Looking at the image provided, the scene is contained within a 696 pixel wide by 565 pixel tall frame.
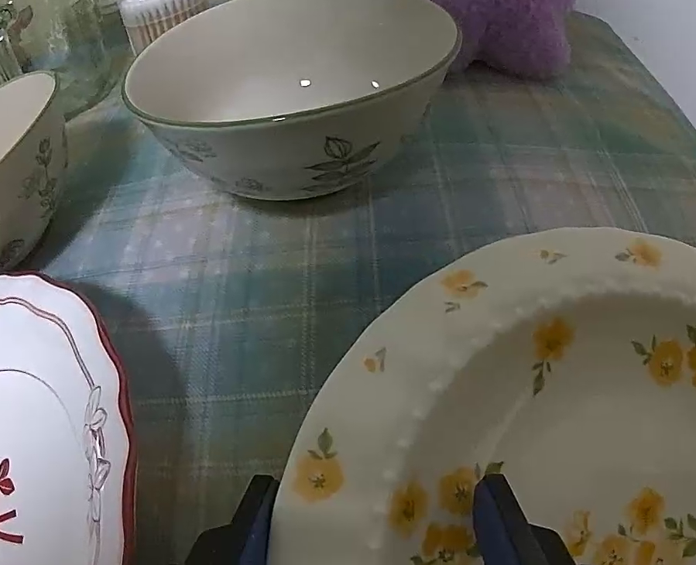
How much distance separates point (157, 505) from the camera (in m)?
0.130

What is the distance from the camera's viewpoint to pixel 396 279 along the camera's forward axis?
0.172 meters

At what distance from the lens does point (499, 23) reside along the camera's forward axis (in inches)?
8.99

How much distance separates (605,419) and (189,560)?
12.2cm

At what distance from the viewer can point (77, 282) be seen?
190 mm

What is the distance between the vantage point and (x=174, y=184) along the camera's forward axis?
220mm

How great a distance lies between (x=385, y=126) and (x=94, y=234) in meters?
0.149

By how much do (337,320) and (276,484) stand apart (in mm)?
69

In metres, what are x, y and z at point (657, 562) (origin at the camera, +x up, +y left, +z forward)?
(-0.080, -0.093, 0.101)

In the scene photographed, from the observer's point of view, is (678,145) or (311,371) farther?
(678,145)

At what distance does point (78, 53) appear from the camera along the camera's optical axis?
0.261 meters

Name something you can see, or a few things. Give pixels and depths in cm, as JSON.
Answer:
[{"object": "plaid tablecloth", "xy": [526, 172], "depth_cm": 20.3}]

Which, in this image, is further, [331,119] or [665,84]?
[665,84]

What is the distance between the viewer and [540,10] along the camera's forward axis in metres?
0.225

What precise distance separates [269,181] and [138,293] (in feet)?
0.244

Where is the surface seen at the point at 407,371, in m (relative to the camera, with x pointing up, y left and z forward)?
(-0.022, -0.015, 0.116)

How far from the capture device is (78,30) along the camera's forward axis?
0.252 meters

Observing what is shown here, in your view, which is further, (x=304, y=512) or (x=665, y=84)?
(x=665, y=84)
